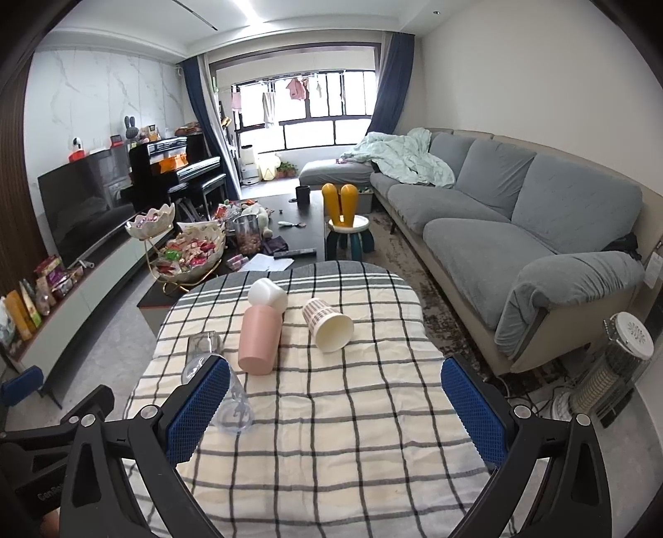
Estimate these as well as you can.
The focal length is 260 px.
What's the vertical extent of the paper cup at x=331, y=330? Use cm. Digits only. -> 6.7
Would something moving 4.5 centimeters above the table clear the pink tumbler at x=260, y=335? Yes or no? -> no
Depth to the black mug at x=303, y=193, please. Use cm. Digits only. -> 147.3
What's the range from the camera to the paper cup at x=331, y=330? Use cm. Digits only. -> 41.6
